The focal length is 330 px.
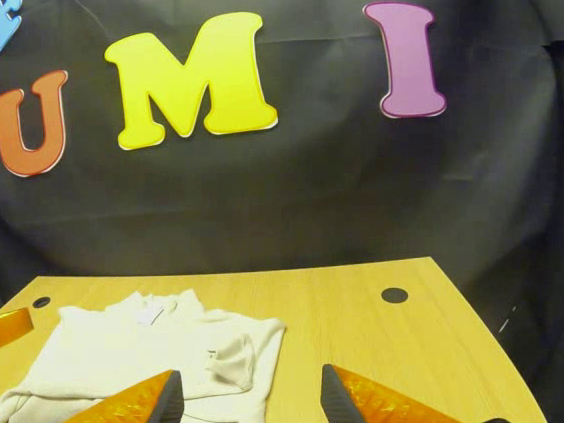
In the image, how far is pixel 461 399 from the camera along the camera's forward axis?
1.049 feet

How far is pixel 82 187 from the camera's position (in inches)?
27.68

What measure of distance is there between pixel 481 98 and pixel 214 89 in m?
0.611

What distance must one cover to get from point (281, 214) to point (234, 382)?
1.411 ft

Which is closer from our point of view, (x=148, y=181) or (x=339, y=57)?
(x=339, y=57)

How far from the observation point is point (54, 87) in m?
0.613

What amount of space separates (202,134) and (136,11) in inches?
16.00

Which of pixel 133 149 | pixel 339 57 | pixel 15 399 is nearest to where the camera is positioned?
pixel 15 399

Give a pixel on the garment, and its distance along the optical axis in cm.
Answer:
(209,392), 37.3 cm

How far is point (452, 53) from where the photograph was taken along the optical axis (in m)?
0.577

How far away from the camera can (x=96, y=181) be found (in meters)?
0.700

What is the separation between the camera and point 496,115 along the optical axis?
614 mm

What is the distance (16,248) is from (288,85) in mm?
973

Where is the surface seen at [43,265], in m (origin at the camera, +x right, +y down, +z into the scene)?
(-0.739, 0.177, 0.784)

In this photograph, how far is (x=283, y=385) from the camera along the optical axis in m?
0.403

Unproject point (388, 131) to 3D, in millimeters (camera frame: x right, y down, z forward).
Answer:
(232, -198, 651)

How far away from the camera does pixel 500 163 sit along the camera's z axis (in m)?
0.649
